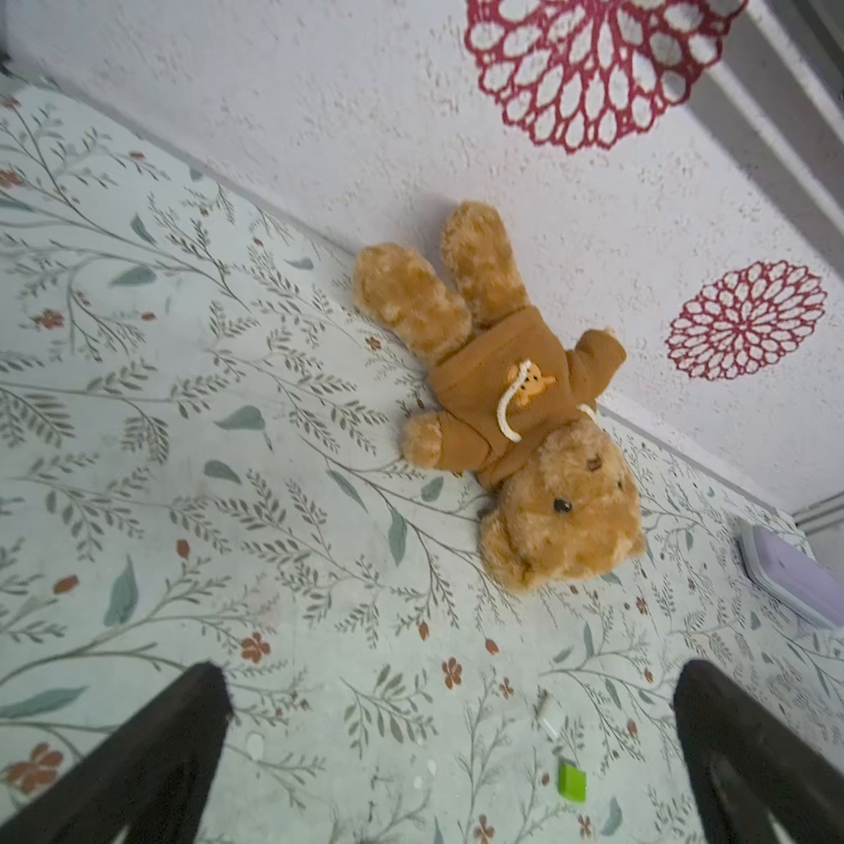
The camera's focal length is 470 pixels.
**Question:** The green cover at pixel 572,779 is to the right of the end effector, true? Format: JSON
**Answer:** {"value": true}

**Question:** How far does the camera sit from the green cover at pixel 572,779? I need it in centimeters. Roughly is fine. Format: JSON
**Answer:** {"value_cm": 32}

